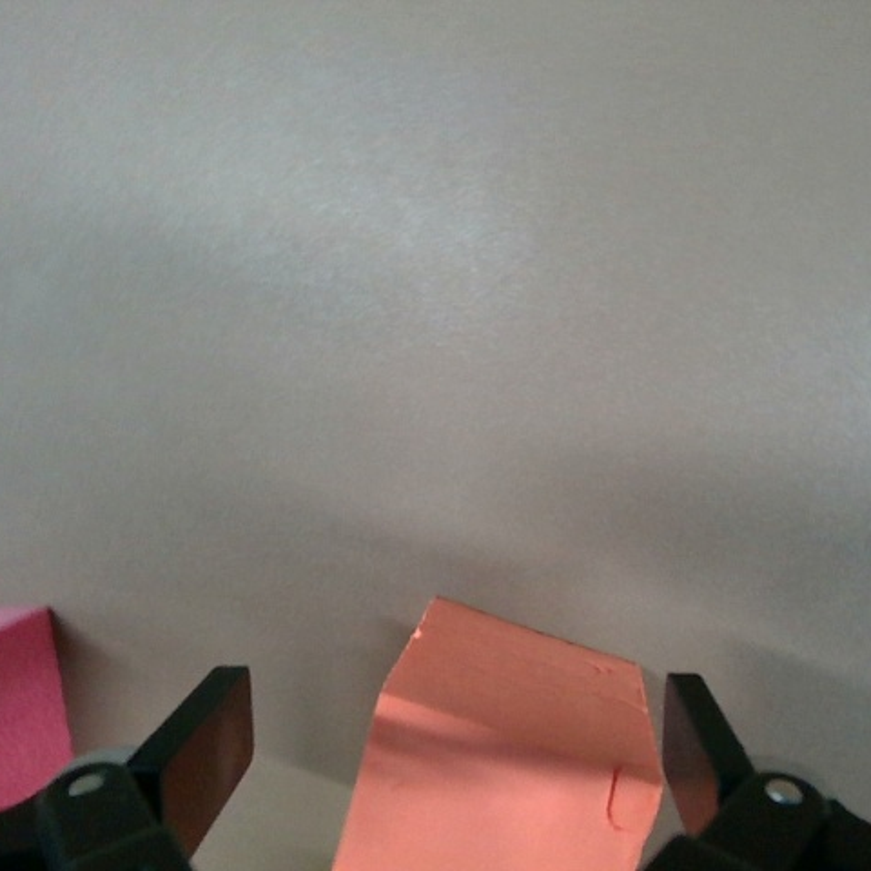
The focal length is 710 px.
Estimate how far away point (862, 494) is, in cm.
18.6
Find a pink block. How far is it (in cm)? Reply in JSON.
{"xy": [510, 761], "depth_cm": 13.9}
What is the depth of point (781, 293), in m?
0.182
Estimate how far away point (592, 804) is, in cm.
13.8
